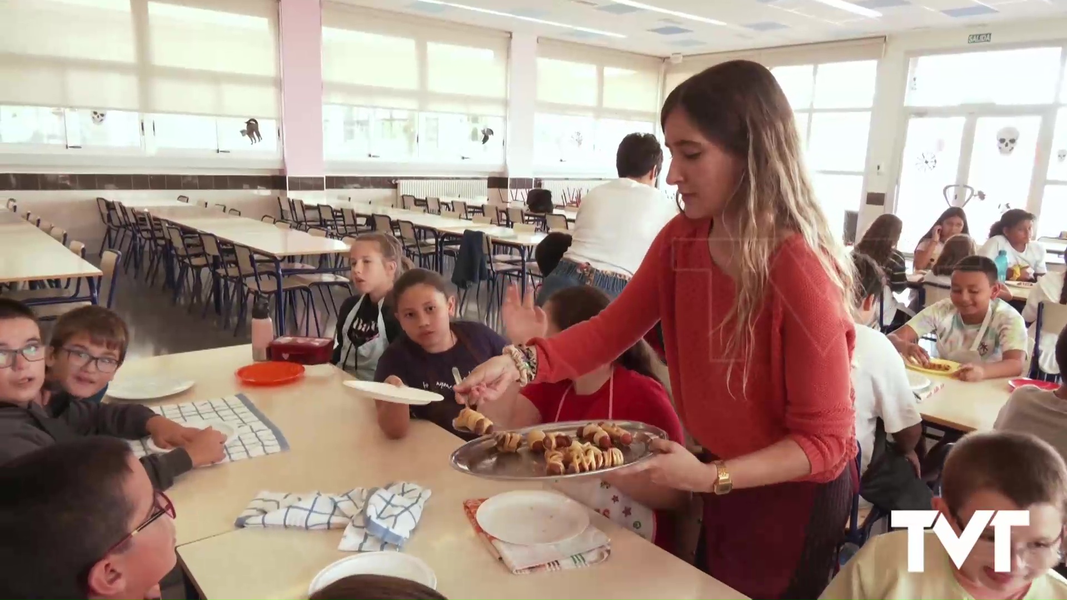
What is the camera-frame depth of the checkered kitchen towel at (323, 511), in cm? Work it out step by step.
Edges: (235, 524), (421, 514)
Real span across the view: about 35.1 cm
Span in pixels = sqrt((421 - 235)^2 + (524 - 514)^2) = 186 px
Focal length: about 690 px
Depth = focal length * real span / span in pixels = 690 * 35.1 / 186 = 130.2 cm
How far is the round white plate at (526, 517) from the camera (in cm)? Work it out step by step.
Edges: (476, 520), (588, 515)
Real span across the view: about 21.5 cm
Span in pixels = sqrt((588 - 476)^2 + (520 - 515)^2) = 112 px
Depth = focal length * real span / span in pixels = 690 * 21.5 / 112 = 132.5 cm
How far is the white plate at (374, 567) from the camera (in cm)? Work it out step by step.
Edges: (311, 580), (436, 576)
Real span across the view: about 20.4 cm
Span in pixels = sqrt((436 - 311)^2 + (580 - 576)^2) = 125 px
Depth = focal length * real span / span in pixels = 690 * 20.4 / 125 = 112.6 cm
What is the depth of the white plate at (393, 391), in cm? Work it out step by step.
Edges: (343, 383), (443, 399)
Real span across the view: about 21.0 cm
Span in pixels = sqrt((443 - 343)^2 + (399 - 383)^2) = 101 px
Depth = focal length * real span / span in pixels = 690 * 21.0 / 101 = 143.5 cm
